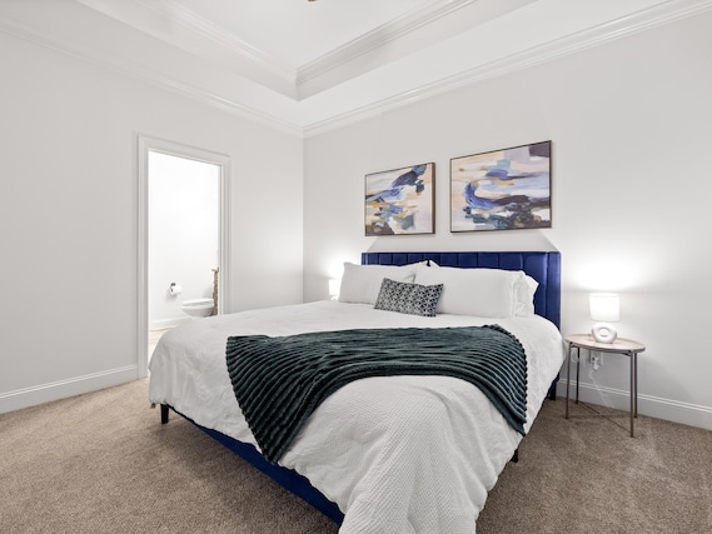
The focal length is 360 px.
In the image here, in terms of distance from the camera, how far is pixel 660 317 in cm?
244

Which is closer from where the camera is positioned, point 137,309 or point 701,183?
point 701,183

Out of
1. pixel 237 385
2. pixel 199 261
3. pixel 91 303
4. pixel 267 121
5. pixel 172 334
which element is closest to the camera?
pixel 237 385

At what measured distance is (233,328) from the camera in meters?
2.17

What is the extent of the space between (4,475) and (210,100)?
336 cm

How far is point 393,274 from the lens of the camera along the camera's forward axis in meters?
3.22

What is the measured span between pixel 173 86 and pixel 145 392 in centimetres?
276

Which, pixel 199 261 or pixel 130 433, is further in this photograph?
pixel 199 261

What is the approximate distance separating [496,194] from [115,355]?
3.57m

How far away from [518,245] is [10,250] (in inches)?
152

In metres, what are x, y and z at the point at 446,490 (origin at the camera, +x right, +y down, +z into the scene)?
(0.26, 0.64, 1.02)

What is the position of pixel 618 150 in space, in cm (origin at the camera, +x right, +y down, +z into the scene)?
(191, -84, 258)

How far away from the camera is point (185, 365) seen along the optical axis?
77.0 inches

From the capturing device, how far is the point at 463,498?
1.05 m

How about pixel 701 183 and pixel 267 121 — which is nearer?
pixel 701 183

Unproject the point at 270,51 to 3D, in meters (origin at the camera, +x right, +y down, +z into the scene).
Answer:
(-0.78, -1.99, 3.36)

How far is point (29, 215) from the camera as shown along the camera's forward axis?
2671mm

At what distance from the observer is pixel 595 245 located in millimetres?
2691

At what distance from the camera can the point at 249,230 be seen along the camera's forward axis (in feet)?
13.8

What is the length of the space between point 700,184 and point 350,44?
2860 millimetres

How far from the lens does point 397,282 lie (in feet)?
9.98

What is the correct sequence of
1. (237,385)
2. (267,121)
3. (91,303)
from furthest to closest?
(267,121) > (91,303) > (237,385)

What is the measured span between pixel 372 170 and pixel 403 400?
3309 mm
